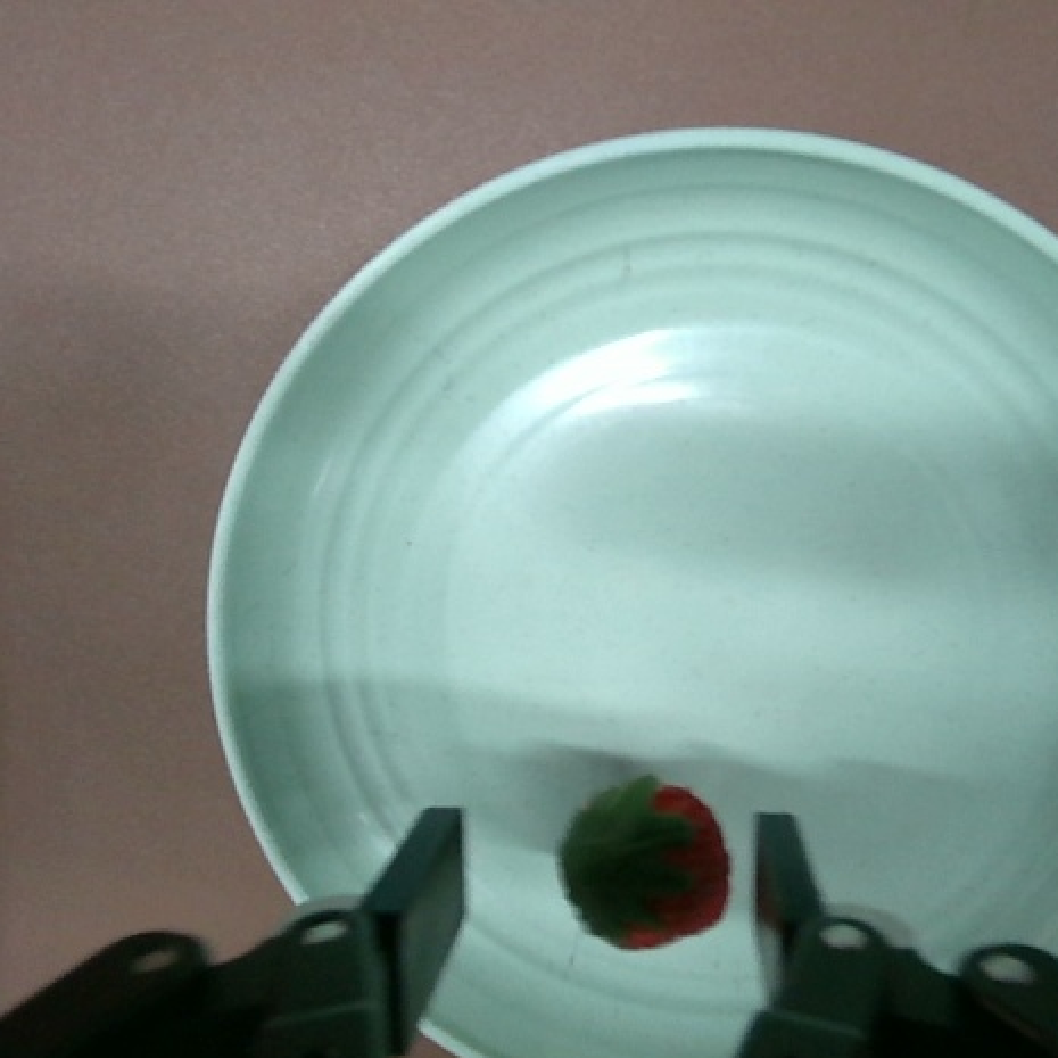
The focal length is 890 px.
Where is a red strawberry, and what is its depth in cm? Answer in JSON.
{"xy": [642, 854], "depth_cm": 17.4}
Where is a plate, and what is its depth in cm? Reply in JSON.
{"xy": [738, 465], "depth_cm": 18.1}
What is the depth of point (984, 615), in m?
0.18
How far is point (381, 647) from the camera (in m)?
0.19
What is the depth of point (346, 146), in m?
0.18
